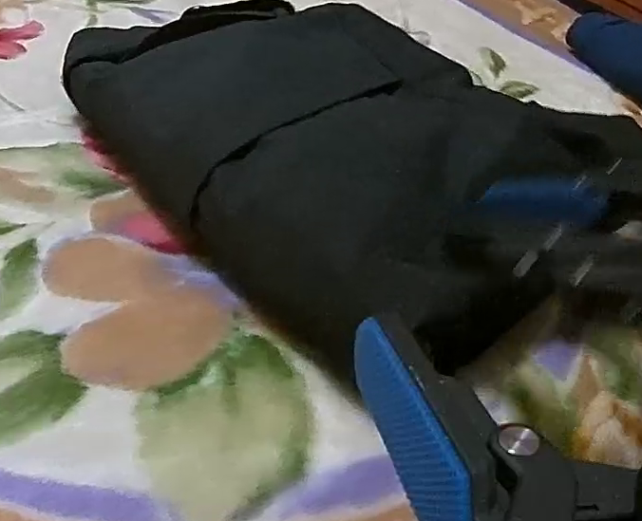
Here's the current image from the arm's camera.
> Work out how far the black garment at 334,143 is from the camera's viewpoint. (Unit: centimetres) Digits only.
25.7
> How far off is the spot at 313,389 from whoever took this picture in centimetres? Digits only.
22.4
> I'm trying to figure out if the spot at 290,519 or the spot at 422,222 is closer to the camera. Which?
spot at 290,519
> How far are the black garment at 334,143 and the spot at 290,519 from each other in centimetres? Digits only.
15.7
> Please identify which of the spot at 369,58 and the spot at 369,207 is nearest the camera.
spot at 369,207
